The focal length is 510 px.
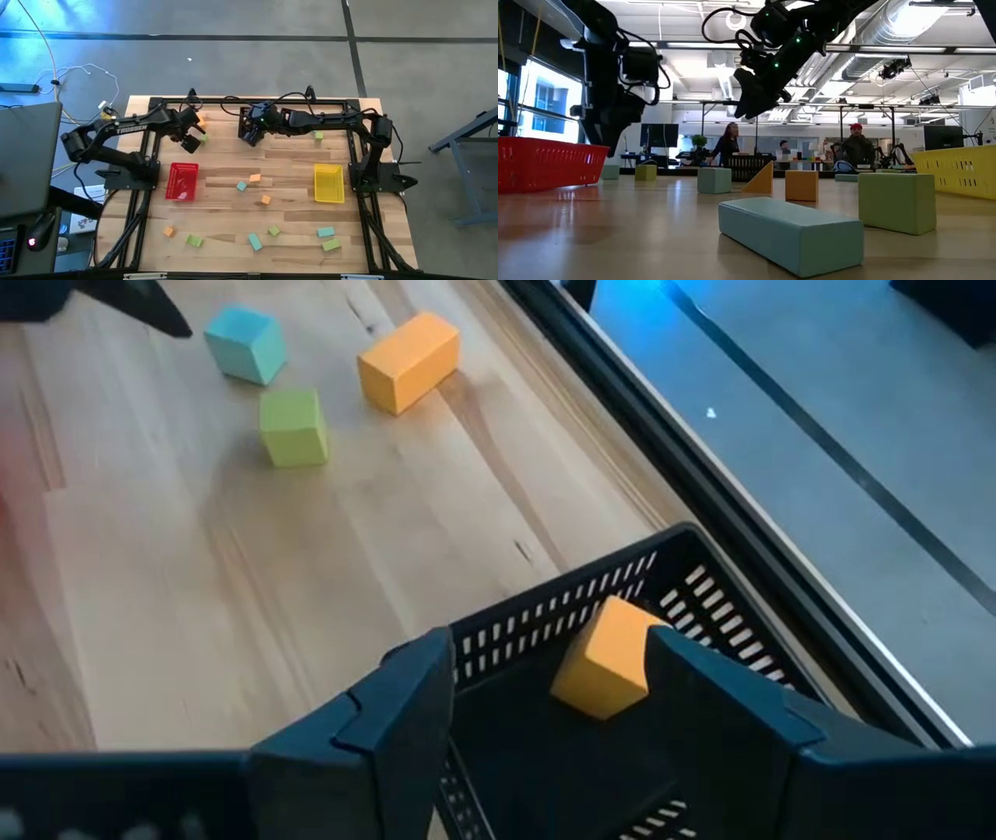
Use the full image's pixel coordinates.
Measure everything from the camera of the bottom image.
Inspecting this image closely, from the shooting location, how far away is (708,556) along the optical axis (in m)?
0.231

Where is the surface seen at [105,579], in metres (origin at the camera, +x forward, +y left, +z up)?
(0.243, 0.196, -0.009)

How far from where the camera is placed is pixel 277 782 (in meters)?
0.042

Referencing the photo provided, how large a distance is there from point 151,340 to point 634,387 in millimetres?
309

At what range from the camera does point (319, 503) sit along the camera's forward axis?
10.99 inches

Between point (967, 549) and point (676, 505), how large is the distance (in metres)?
1.774

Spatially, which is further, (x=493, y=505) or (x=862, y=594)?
(x=862, y=594)

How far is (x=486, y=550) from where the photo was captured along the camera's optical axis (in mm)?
279

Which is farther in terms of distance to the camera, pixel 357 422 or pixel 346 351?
pixel 346 351

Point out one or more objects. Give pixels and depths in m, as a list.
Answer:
- black basket [576,610]: 0.240 m

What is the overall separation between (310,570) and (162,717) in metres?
0.090

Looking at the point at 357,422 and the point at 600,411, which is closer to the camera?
the point at 357,422

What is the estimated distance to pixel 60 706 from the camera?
21.5 cm

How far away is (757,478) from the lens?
1.540m

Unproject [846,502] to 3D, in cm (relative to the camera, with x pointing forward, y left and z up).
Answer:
(154.7, -104.0, 18.6)

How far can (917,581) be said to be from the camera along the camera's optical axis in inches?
56.76

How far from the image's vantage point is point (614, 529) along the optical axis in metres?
0.297

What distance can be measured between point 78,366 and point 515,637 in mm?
311
